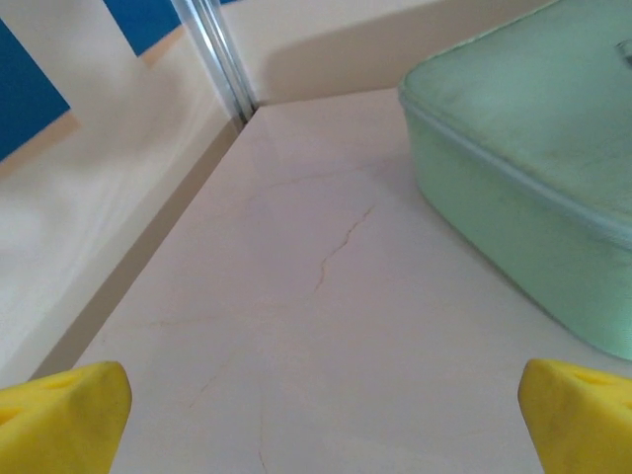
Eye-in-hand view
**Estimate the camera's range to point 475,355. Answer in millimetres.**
About 217 mm.

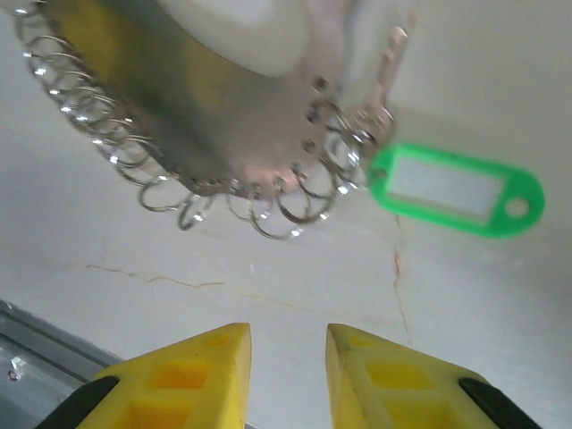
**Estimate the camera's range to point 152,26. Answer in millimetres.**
About 127 mm.

